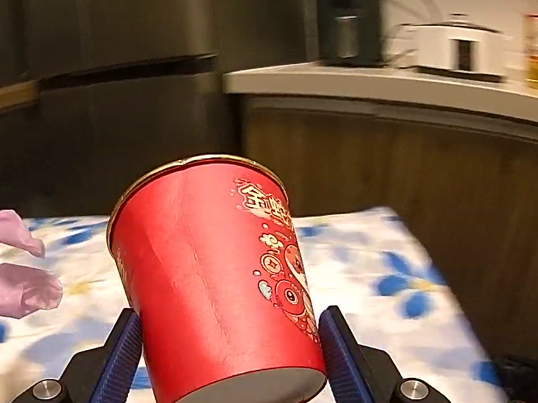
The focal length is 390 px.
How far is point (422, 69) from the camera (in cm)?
87.8
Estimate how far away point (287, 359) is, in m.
0.10
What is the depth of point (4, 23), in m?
1.07
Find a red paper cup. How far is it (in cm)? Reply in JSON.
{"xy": [204, 249], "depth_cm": 11.3}
